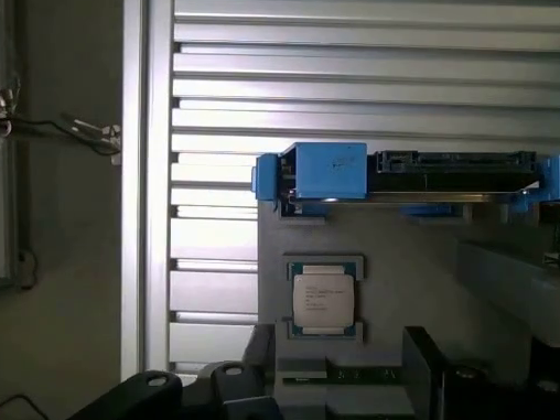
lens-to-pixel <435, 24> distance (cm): 30.6
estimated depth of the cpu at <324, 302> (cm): 29.8
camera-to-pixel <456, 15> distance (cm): 30.5
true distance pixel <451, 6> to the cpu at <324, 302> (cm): 23.0
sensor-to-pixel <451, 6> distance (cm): 30.5
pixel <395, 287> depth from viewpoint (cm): 30.7
